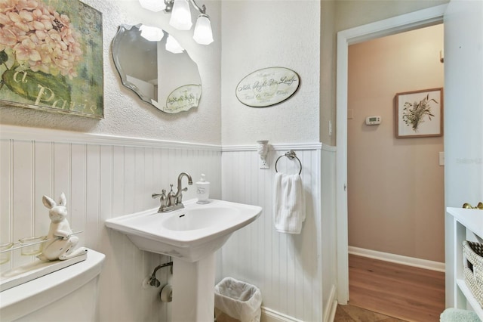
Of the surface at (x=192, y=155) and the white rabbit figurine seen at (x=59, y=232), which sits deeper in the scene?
the surface at (x=192, y=155)
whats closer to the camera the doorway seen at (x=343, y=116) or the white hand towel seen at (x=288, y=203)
The white hand towel, by the look of it.
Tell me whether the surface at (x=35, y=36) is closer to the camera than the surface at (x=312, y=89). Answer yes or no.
yes
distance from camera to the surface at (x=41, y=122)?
It's 3.1 ft away.
